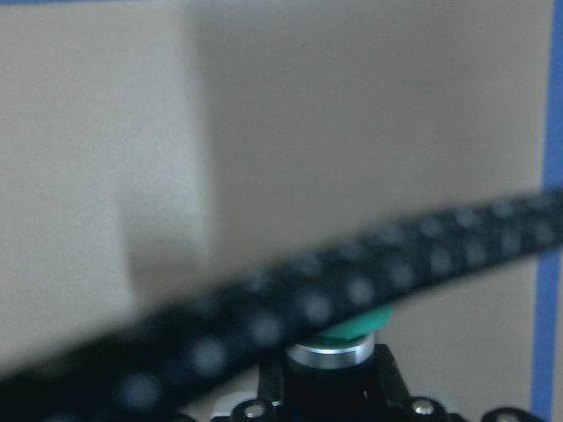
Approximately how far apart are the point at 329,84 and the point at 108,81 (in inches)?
2.91

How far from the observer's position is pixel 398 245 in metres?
0.160

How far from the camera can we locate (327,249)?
16.0cm

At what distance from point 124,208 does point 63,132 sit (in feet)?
0.104

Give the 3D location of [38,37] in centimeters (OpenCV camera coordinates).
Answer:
(-7.8, -5.6, 14.2)

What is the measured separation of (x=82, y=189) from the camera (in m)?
0.152

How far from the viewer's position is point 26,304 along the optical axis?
158 mm

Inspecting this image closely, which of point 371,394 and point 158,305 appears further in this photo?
point 158,305

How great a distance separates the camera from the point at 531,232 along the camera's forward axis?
166 millimetres

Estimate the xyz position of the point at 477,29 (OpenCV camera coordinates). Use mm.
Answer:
(68, -63, 152)

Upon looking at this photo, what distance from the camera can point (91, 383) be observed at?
120 millimetres

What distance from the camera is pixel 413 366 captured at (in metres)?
0.174

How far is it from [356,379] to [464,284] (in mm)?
62

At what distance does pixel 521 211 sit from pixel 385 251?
0.057 metres

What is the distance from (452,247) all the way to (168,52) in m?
0.121

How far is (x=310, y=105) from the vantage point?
0.501 ft

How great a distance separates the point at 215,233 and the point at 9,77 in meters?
0.083

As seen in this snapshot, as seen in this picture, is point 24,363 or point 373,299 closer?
point 373,299

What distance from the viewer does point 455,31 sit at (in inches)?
5.98

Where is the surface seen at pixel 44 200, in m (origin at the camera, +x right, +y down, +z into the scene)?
(-0.081, -0.004, 0.152)

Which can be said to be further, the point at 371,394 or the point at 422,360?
the point at 422,360
